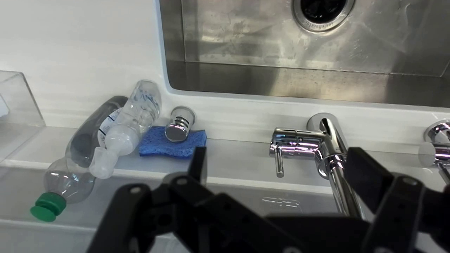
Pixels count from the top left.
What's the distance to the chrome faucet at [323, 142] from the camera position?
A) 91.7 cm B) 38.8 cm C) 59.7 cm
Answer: B
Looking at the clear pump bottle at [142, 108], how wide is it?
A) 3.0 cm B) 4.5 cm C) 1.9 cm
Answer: B
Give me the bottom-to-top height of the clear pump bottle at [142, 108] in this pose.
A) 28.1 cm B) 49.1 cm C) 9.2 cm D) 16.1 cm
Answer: D
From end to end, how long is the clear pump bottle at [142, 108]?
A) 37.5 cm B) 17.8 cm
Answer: B
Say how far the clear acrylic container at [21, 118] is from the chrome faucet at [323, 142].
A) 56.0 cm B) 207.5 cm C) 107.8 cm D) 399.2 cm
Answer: A
